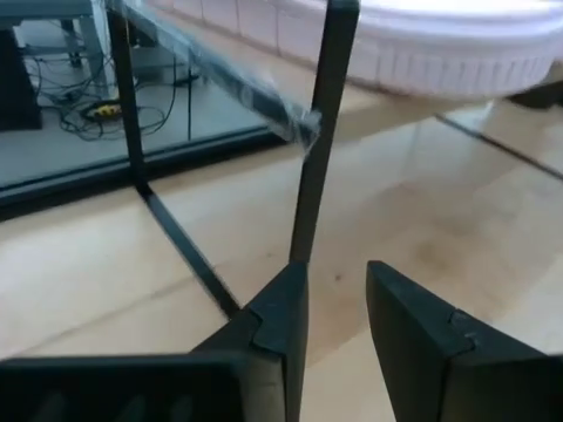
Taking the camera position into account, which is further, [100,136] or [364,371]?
[100,136]

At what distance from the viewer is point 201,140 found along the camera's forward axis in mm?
381

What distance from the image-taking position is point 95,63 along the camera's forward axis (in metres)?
2.40

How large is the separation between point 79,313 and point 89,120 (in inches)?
88.10

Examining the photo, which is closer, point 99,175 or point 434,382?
point 434,382

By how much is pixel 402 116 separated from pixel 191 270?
0.19 meters

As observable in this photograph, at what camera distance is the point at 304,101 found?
0.439ft

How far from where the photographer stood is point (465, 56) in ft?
0.38

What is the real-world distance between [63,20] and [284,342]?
2609 millimetres

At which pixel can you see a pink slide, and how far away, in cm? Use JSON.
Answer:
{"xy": [458, 47], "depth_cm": 11.5}

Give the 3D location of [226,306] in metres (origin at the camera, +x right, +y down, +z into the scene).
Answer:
(-0.035, 0.062, 0.249)

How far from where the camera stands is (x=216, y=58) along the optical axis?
0.530ft

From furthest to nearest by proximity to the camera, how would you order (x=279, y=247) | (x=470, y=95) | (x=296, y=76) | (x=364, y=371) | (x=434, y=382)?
(x=279, y=247), (x=364, y=371), (x=296, y=76), (x=470, y=95), (x=434, y=382)

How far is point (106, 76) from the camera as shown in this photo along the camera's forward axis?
2.45 metres

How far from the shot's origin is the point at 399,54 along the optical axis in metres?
0.12

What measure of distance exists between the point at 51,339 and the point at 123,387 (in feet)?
0.75

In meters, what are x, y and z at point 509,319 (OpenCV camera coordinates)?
(0.160, 0.076, 0.253)

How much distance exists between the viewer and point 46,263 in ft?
0.88
